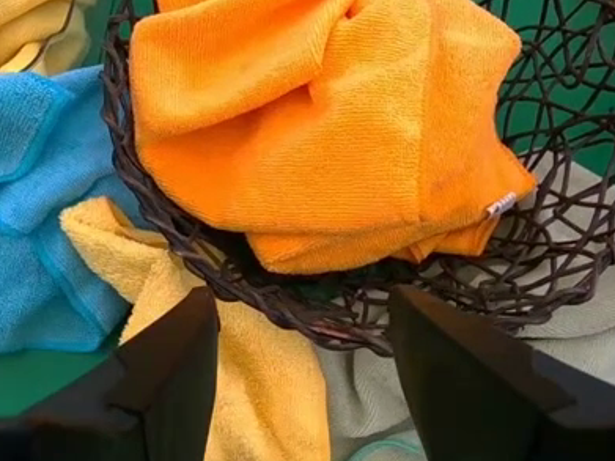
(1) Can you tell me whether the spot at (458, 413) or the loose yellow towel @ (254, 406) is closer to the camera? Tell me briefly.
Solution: Should be the spot at (458, 413).
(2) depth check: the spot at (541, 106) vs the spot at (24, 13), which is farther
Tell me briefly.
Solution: The spot at (541, 106), it's more distant.
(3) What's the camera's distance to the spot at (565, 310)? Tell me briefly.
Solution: That's 32.6 cm.
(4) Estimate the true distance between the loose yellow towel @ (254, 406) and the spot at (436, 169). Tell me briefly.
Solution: About 16.5 cm apart.
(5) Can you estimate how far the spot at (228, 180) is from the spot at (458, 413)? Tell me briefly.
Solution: Looks like 22.9 cm.
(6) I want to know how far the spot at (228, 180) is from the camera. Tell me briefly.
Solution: Close to 29.1 cm.
